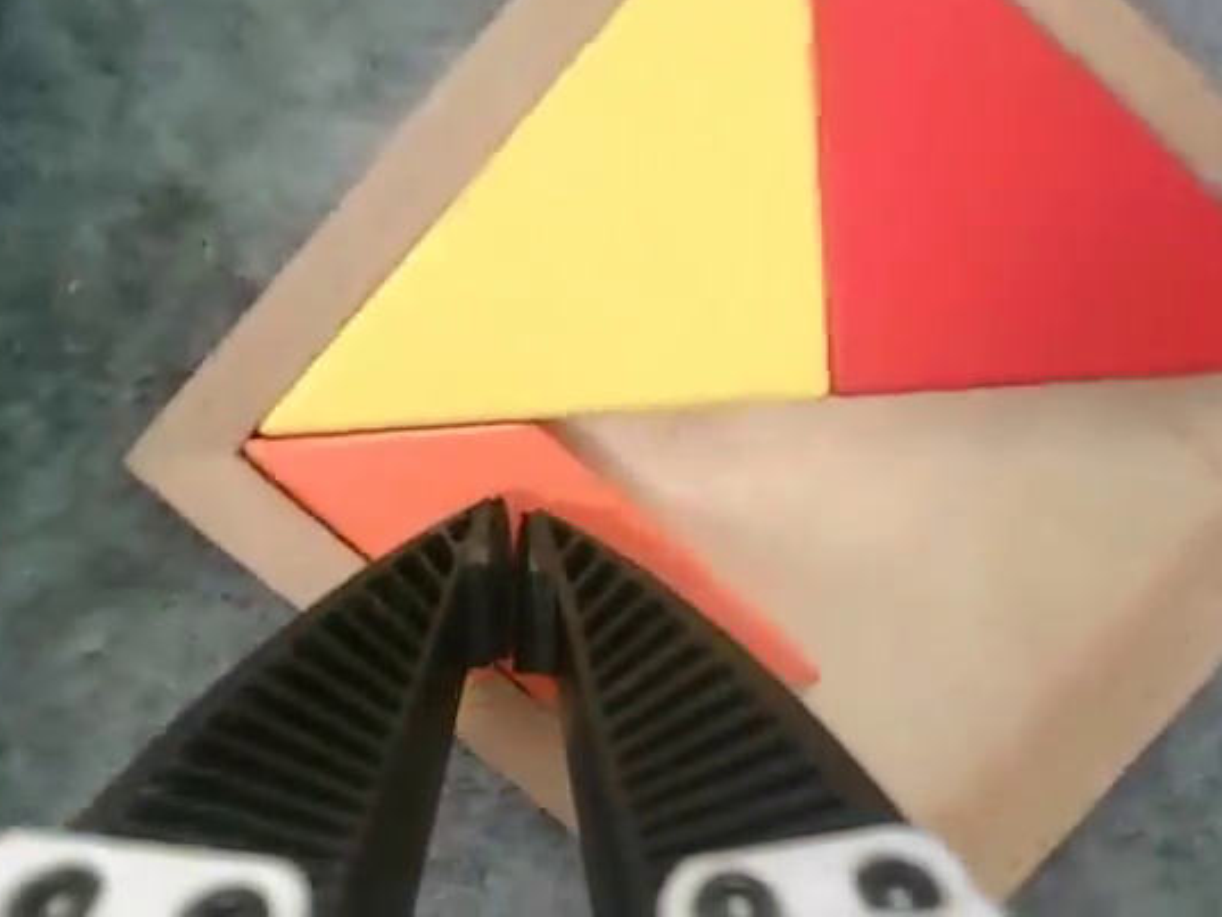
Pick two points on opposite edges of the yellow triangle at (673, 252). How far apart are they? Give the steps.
Actual size ~ 5.0 cm
Edge pixels: (522, 124), (827, 383)
Size in pixels = sqrt((827 - 522)**2 + (383 - 124)**2) = 400 px
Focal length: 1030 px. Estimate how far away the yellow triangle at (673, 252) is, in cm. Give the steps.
Depth = focal length * actual size / size in pixels = 1030 * 5.0 / 400 = 12.9 cm
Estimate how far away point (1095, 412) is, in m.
0.138
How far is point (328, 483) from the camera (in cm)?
13.1
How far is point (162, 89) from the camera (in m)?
0.133
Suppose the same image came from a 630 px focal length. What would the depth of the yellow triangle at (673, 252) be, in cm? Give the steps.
Depth = focal length * actual size / size in pixels = 630 * 5.0 / 400 = 7.9 cm
